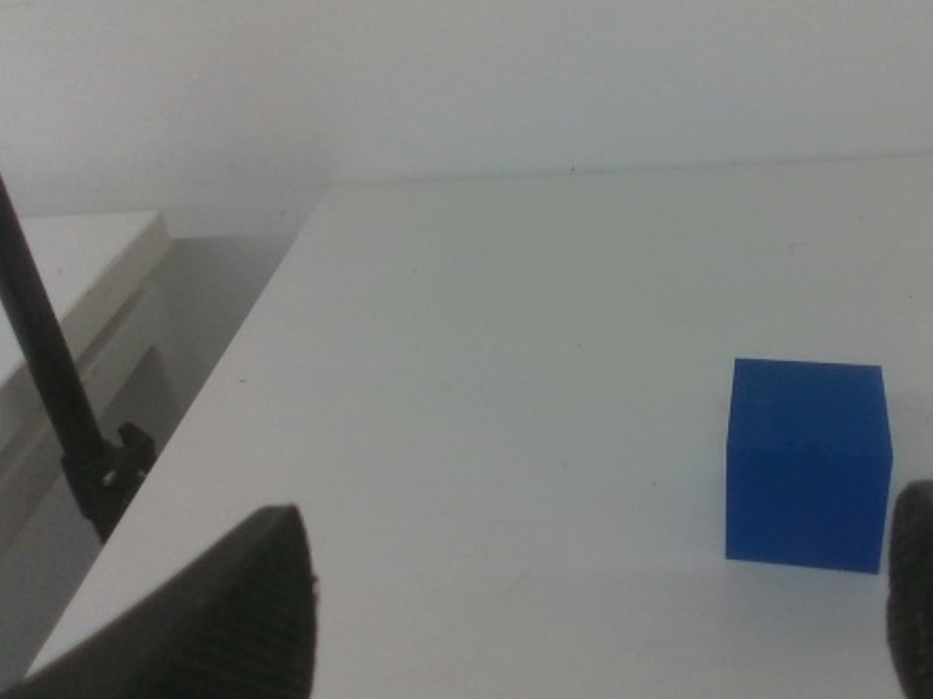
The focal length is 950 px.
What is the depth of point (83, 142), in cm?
64.4
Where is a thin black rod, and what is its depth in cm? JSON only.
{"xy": [7, 256], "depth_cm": 41.4}
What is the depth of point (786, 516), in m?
0.317
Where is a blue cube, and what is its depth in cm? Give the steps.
Location: (807, 463)
Edges: (800, 564), (816, 364)
Span in pixels = √((816 − 800)² + (564 − 364)²) = 201 px
Real span ≈ 6.9 cm
Depth = focal length × real span / span in pixels = 950 × 6.9 / 201 = 32.6 cm
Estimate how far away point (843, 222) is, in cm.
55.1
